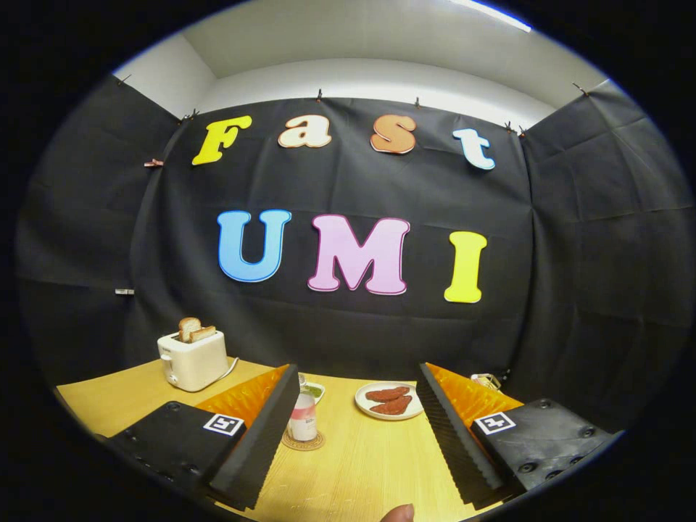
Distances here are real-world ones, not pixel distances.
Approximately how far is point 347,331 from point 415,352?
265mm

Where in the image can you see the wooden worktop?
(363,464)

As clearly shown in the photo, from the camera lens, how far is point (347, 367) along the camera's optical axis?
792 millimetres

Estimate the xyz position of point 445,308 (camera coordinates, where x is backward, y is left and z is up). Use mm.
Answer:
(-787, -349, -194)

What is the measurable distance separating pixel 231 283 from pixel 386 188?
738 mm

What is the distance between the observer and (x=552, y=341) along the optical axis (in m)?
0.585

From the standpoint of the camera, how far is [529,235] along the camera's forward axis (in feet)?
2.586

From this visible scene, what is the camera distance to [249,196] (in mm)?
900

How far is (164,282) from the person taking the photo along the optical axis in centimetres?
90.4

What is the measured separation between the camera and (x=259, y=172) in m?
0.910

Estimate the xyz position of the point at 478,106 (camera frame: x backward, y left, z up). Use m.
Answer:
(-0.947, -0.738, 1.059)

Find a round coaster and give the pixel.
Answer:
(303, 445)

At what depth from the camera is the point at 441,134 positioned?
885mm

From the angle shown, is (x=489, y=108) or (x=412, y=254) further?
(x=489, y=108)

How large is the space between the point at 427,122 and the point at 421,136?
0.409 ft

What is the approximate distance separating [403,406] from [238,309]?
28.00 inches

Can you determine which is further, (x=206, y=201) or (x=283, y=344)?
(x=206, y=201)

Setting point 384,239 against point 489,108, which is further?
point 489,108

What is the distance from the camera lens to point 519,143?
2.801ft
